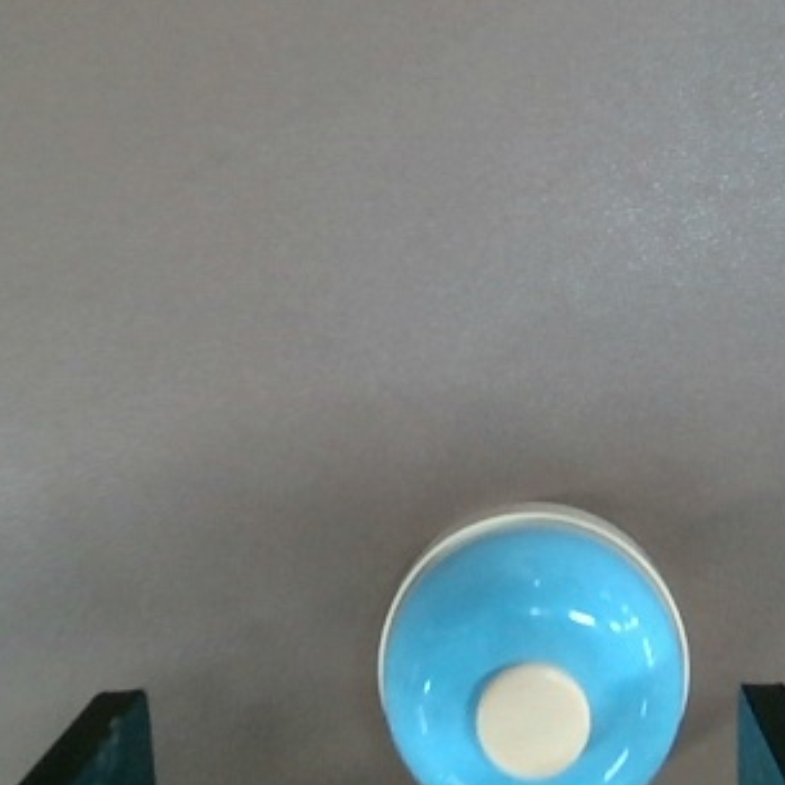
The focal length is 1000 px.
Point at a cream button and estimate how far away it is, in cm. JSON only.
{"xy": [531, 714], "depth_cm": 17.4}
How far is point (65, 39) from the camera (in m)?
0.22
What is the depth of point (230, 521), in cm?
21.7
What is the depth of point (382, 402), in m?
0.22
